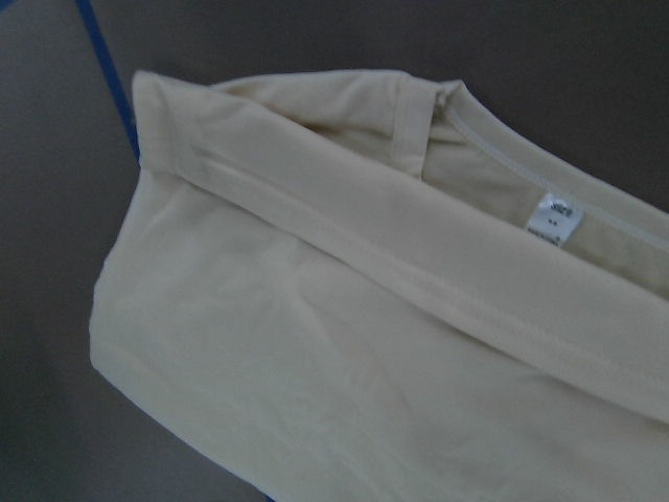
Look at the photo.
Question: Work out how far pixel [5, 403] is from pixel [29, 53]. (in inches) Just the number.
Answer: 11.8

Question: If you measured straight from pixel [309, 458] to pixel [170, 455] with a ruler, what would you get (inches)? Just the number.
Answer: 4.8

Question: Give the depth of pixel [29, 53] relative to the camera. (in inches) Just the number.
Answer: 12.6

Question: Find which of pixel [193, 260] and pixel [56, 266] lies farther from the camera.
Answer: pixel [56, 266]

